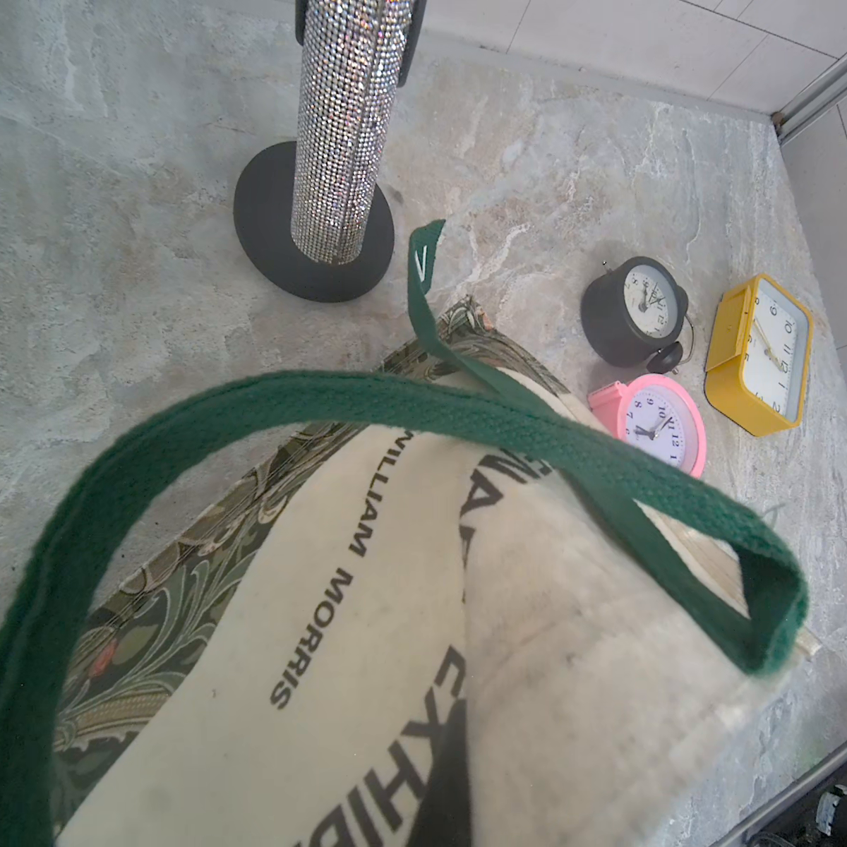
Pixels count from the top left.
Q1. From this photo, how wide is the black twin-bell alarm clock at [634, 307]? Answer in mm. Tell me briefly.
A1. Close to 102 millimetres.

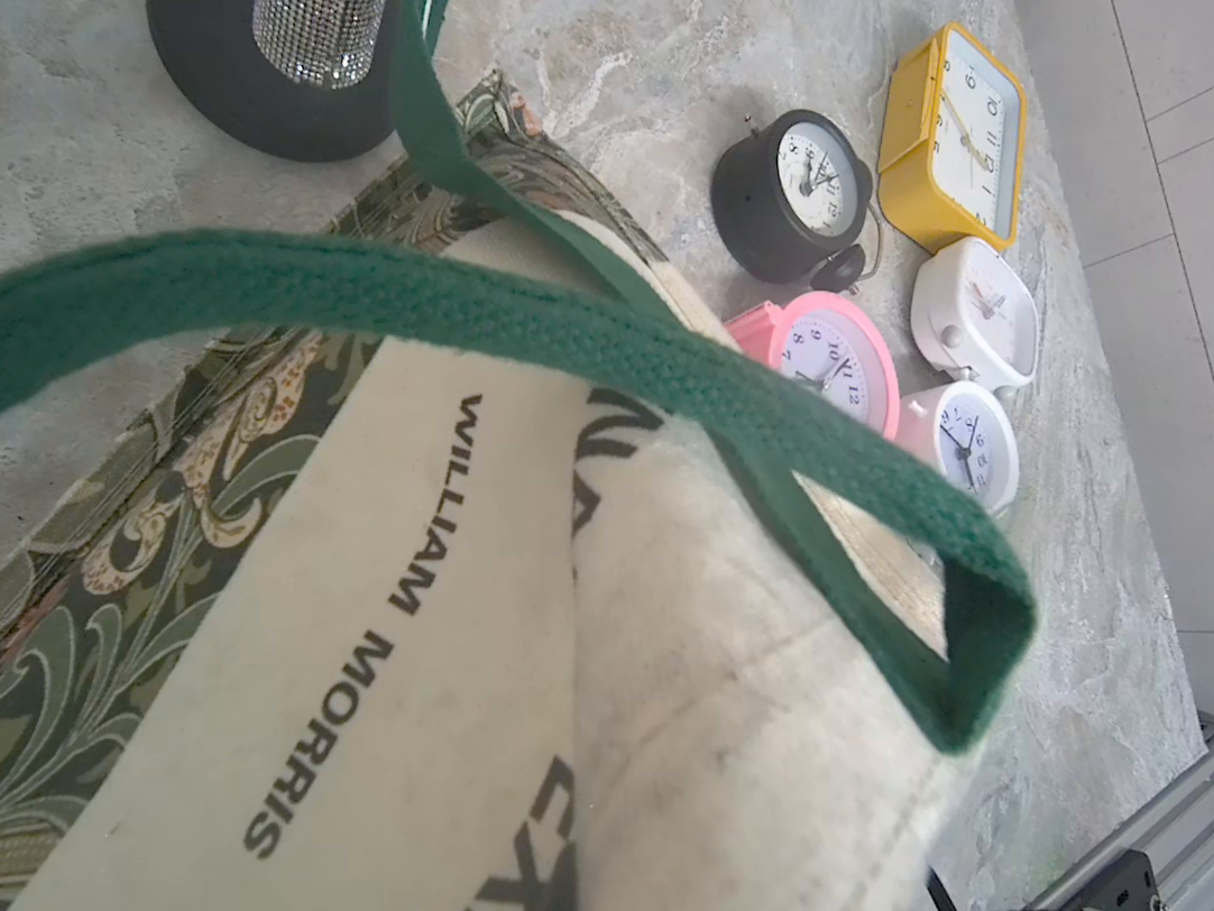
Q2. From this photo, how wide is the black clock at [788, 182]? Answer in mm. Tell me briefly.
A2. Close to 98 millimetres.

